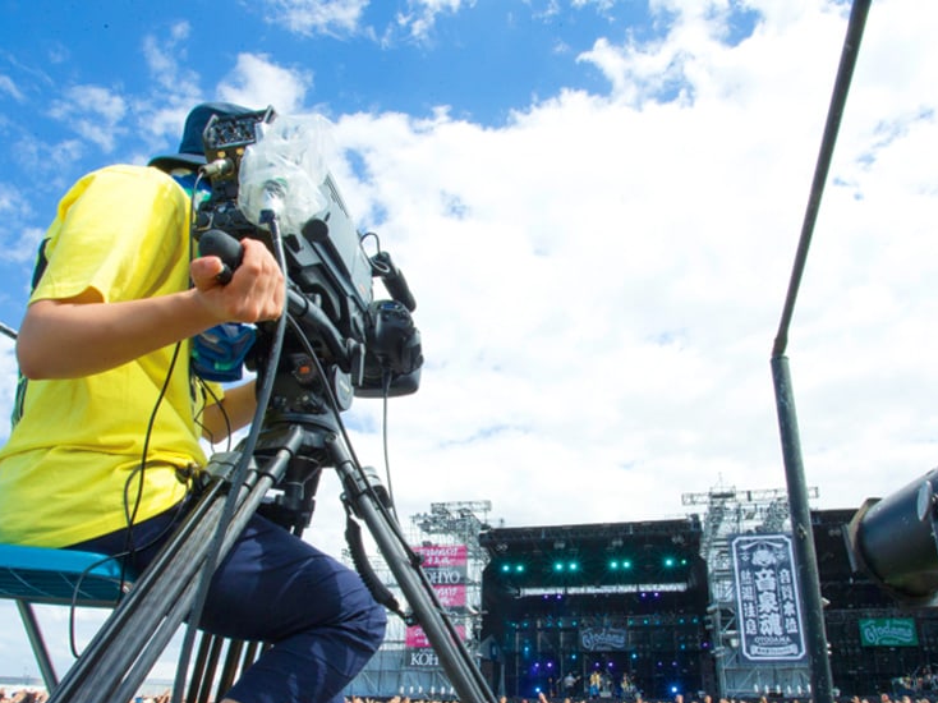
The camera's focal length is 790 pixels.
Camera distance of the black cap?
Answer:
It's 151.2 centimetres away.
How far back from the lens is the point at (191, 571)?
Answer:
That's 102.3 centimetres.
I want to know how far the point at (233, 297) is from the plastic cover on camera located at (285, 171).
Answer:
That's roughly 28.1 centimetres.
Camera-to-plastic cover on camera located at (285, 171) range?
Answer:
Depth: 124.6 centimetres.
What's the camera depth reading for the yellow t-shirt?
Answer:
Close to 122.6 centimetres.
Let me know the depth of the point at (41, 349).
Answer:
Around 105.9 centimetres.
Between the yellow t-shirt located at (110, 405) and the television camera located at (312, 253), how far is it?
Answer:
Close to 40.3 centimetres.
